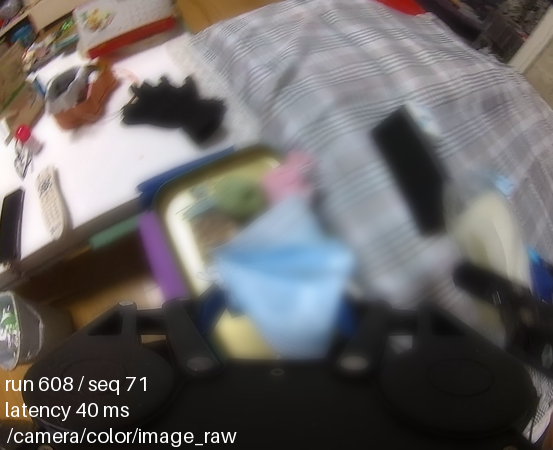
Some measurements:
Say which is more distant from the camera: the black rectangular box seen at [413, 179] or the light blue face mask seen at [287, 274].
black rectangular box
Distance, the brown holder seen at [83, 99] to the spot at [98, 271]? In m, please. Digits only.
0.429
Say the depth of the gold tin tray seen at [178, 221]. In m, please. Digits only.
0.347
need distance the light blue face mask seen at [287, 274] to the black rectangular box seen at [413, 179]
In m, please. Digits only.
0.249
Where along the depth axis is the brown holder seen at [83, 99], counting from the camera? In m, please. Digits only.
0.377
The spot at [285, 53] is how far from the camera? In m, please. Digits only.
0.374
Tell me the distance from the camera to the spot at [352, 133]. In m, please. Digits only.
0.337
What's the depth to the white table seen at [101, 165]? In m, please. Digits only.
0.382
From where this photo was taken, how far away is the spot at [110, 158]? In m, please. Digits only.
0.388
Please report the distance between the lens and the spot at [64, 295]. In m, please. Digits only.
0.527
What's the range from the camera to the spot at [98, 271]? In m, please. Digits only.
0.566
